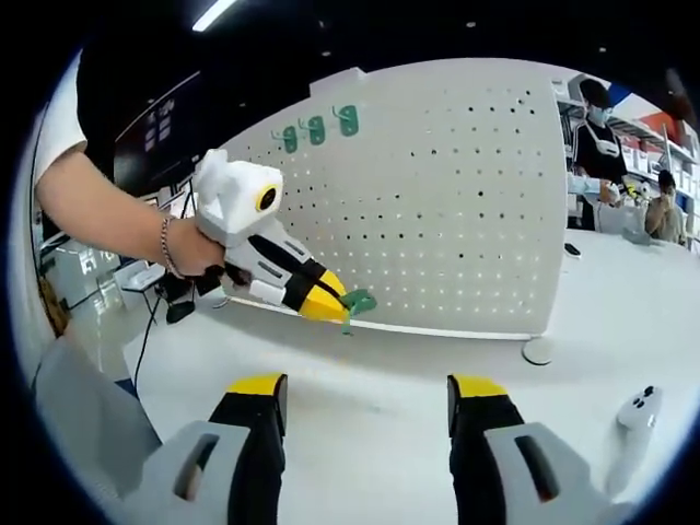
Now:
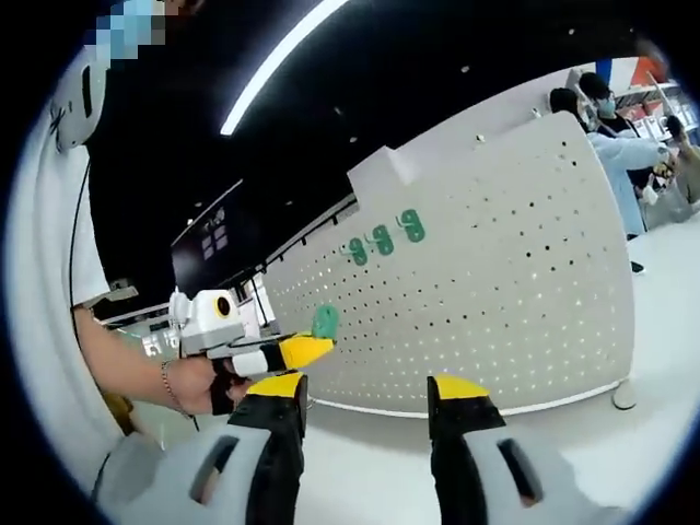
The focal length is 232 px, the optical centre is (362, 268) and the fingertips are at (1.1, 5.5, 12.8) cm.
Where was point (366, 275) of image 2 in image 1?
[293, 162]
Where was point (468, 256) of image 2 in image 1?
[398, 160]
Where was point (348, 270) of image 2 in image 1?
[276, 157]
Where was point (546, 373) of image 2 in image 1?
[456, 298]
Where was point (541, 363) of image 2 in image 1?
[453, 286]
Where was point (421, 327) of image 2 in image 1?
[337, 221]
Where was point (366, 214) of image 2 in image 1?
[307, 105]
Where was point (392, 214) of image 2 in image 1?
[329, 105]
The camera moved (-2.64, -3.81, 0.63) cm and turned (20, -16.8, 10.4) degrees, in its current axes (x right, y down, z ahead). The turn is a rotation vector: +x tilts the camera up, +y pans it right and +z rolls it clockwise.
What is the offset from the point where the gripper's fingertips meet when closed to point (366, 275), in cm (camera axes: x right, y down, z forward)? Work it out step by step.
Match in image 1: (293, 162)
Lens distortion: too large to triangulate
Depth by eye ~ 36.4 cm
Right of the camera = (x - centre x) * depth / focal length = (366 - 362) * 36.4 / 232 = 0.6 cm
Down from the camera = (y - centre y) * depth / focal length = (275 - 268) * 36.4 / 232 = 1.1 cm
Offset = (right, down, depth) - fingertips = (0.6, 1.1, 36.4) - (1.1, 5.5, 12.8) = (-0.5, -4.4, 23.6) cm
Between the fingers? no
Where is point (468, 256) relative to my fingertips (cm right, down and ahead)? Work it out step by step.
Match in image 1: (398, 160)
Lens distortion: too large to triangulate
Depth by eye ~ 26.5 cm
Right of the camera ~ 13.1 cm
Down from the camera ~ -1.5 cm
Offset = (right, down, depth) - fingertips = (13.1, -1.5, 26.5) - (1.1, 5.5, 12.8) = (12.0, -7.0, 13.7) cm
Between the fingers? no
